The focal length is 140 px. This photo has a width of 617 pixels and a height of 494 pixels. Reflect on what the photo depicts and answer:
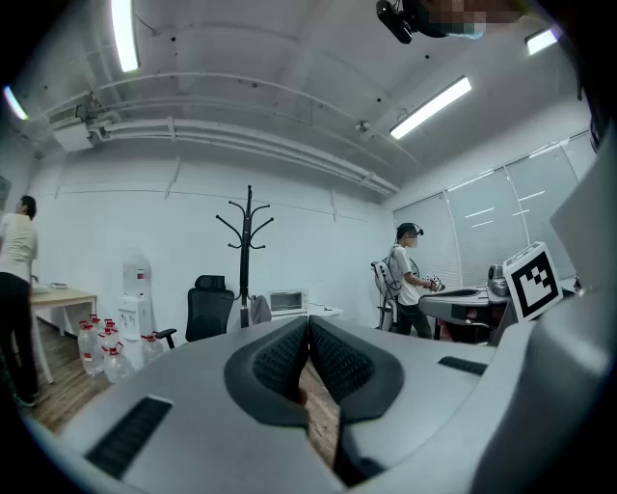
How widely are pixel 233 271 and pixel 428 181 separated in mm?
3691

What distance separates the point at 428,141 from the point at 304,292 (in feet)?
12.31

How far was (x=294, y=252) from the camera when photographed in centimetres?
207.9

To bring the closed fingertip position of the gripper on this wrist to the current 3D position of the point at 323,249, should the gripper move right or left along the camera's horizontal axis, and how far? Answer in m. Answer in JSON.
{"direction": "right", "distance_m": 0.243}

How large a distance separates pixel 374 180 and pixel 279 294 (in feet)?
8.48

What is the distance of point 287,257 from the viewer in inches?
79.56

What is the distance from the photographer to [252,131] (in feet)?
4.78

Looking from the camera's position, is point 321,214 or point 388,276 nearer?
point 388,276

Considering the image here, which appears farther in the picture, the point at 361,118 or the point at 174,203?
the point at 361,118

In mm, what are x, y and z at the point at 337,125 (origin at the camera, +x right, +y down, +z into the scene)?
(563, -2223, 2241)

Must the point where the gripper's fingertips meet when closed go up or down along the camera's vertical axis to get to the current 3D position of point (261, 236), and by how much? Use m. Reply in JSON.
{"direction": "up", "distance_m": 0.168}

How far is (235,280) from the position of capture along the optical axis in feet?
5.48

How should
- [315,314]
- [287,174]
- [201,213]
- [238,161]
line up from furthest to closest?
1. [287,174]
2. [238,161]
3. [201,213]
4. [315,314]

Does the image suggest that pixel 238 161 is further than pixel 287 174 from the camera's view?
No

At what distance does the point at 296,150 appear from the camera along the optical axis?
1853 mm

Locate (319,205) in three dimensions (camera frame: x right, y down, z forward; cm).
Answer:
(20.5, -67.5, 244.6)

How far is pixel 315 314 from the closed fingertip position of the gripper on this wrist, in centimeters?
150.8

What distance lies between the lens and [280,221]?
2.08 m

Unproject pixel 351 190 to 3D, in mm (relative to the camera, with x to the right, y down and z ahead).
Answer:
(922, -1155, 2900)

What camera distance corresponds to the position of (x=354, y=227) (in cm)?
269.6

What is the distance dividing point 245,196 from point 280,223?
634mm

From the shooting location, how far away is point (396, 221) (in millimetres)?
2849

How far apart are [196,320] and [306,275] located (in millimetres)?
1482

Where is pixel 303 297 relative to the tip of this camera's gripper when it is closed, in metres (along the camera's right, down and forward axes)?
(-0.054, 0.500, 1.376)

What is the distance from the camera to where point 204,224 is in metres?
1.62

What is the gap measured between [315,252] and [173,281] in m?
1.95

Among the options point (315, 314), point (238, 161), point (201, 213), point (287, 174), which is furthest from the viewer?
point (287, 174)
